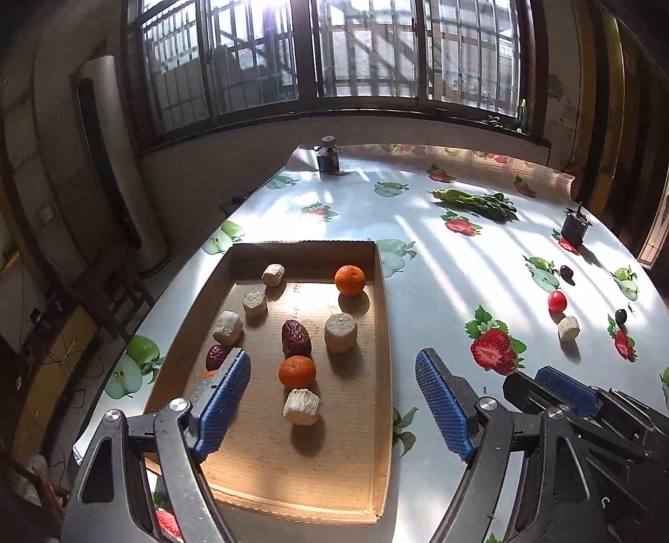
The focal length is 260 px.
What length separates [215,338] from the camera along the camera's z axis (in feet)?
0.811

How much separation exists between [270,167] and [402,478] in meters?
1.494

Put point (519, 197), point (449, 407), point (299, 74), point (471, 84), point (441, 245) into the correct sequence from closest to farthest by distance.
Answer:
1. point (449, 407)
2. point (441, 245)
3. point (519, 197)
4. point (471, 84)
5. point (299, 74)

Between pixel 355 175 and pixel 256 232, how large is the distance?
0.326 meters

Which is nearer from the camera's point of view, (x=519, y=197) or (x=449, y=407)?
(x=449, y=407)

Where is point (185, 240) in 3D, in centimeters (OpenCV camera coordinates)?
(-119.8, -33.0, 181.6)

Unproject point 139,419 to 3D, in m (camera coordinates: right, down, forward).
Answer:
(-0.070, 0.050, 0.062)

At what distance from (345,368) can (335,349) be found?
0.067 ft

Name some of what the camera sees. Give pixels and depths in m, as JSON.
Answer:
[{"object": "table", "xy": [439, 267], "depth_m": 0.335}, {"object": "tray", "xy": [383, 376], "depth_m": 0.204}]

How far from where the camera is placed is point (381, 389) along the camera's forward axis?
20.4cm

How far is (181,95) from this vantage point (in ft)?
4.027

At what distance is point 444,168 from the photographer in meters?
0.613

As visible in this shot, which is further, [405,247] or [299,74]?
[299,74]

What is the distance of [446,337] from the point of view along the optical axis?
0.823 ft

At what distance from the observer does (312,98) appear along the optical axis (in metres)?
1.171

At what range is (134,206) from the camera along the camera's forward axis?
52.16 inches

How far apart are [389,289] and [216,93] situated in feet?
5.590

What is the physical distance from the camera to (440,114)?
1.008 metres
